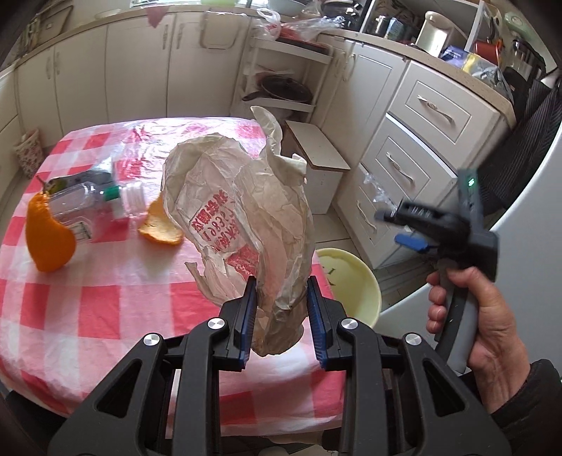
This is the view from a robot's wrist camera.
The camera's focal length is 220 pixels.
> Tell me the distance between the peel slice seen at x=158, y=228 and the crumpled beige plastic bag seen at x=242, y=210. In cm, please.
Around 16.7 cm
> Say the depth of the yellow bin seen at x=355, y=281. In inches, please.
Around 20.6 in
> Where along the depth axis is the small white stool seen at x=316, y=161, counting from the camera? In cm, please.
Around 75.5 cm
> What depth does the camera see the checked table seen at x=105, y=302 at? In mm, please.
Around 154 mm
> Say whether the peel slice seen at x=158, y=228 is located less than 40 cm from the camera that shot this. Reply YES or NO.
YES
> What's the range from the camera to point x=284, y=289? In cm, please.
Around 10.5 cm
